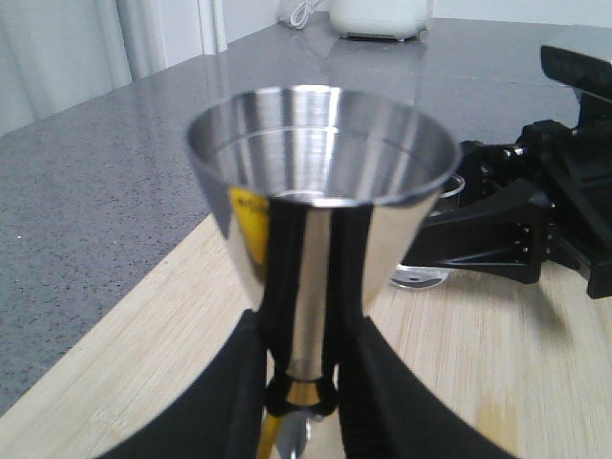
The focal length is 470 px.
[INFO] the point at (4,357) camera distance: 262 millimetres
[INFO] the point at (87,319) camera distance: 287 millimetres
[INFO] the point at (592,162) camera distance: 255 millimetres
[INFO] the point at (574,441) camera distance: 202 millimetres
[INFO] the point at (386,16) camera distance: 935 millimetres
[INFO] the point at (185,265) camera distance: 304 millimetres
